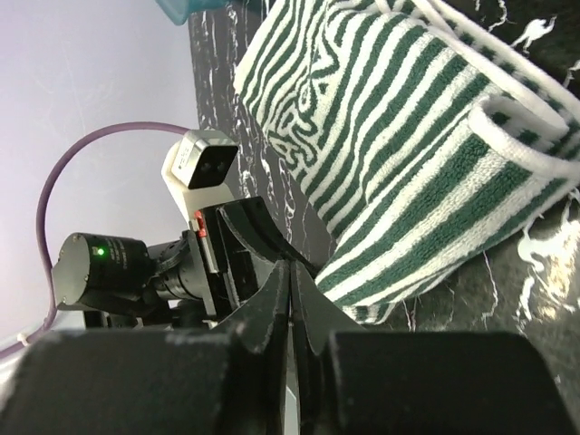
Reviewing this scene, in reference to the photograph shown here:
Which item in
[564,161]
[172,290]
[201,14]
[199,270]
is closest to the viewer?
[564,161]

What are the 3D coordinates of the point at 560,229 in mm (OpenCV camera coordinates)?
(136, 4, 178)

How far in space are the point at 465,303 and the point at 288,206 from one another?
0.815ft

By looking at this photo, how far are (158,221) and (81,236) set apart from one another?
21.39 inches

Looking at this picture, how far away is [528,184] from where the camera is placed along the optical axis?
0.492 ft

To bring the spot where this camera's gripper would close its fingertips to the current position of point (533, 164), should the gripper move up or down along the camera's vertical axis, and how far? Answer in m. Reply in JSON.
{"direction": "up", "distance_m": 0.043}

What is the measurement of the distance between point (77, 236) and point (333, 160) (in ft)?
0.693

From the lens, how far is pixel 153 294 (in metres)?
0.318

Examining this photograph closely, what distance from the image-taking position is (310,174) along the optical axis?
32.3cm

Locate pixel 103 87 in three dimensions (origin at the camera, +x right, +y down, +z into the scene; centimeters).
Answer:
(-36.3, -25.6, 67.1)

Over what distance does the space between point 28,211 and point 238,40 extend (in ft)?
1.716

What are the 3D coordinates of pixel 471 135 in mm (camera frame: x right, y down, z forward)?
(77, -37, 152)

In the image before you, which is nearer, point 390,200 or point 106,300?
point 390,200

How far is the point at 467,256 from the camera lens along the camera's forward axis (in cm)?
18.1

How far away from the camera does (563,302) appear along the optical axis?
18.4cm

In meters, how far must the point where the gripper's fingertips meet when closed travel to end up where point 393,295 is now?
0.092

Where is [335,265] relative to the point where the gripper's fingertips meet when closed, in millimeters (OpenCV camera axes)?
(29, 9, 79)

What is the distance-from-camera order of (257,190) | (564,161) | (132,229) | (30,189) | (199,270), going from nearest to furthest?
(564,161)
(199,270)
(257,190)
(30,189)
(132,229)

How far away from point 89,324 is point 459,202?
339 millimetres

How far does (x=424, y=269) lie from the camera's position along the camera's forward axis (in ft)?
0.618

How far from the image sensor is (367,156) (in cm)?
24.7

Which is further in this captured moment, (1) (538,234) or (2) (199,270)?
(2) (199,270)

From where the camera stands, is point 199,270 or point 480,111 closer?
point 480,111

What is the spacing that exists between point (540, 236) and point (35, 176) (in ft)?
2.564

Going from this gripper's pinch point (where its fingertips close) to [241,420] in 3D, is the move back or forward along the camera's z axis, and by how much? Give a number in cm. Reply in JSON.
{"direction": "back", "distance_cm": 10.5}

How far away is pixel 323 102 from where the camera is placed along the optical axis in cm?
27.9

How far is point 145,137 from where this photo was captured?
731mm
